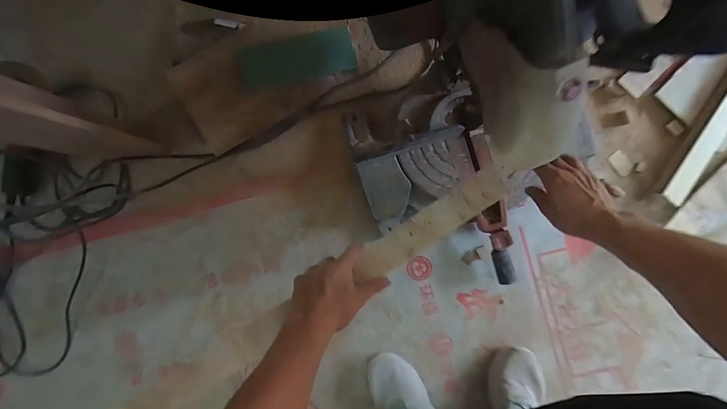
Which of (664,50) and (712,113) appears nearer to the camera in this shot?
(664,50)

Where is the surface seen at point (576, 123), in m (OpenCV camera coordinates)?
(0.390, -0.149, 0.595)

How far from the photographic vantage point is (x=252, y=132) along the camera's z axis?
699mm

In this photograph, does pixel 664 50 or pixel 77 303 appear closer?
pixel 664 50

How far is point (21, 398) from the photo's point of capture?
0.77 metres

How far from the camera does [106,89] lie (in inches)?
29.42

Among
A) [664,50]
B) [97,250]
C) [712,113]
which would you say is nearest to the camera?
[664,50]

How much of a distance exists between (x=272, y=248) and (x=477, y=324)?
47.7 cm

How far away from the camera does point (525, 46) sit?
28.8 cm

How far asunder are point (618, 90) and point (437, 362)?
666 mm

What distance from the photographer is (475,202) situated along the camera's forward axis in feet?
1.57

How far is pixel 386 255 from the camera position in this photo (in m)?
0.49

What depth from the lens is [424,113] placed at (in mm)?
616

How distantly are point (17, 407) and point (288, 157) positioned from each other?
2.920 ft

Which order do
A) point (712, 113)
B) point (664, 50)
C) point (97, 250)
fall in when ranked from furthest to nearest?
point (97, 250) → point (712, 113) → point (664, 50)

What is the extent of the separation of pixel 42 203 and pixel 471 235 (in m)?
1.05

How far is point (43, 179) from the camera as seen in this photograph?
0.78m

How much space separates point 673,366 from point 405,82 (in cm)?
78.8

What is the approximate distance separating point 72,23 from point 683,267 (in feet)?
3.77

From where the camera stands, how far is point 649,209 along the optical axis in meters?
0.65

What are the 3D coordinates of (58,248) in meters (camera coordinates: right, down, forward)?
(-0.742, 0.107, 0.787)

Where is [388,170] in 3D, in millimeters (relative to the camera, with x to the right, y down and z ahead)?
(49, -66, 636)
